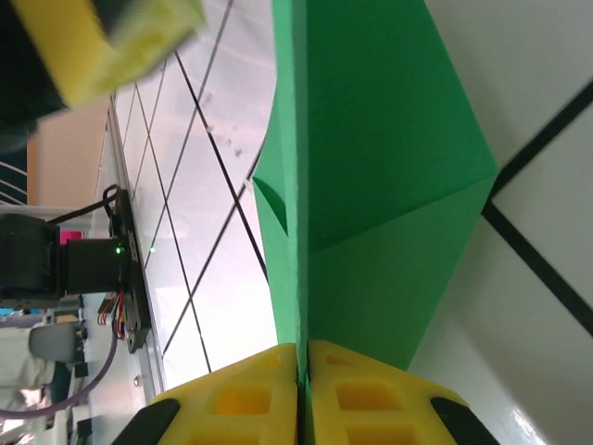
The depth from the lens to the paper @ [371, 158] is 90 mm.
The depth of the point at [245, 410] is 71 mm.
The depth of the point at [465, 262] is 99 mm.
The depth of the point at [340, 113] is 89 mm.
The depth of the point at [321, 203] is 93 mm.
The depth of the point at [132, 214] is 445 mm.
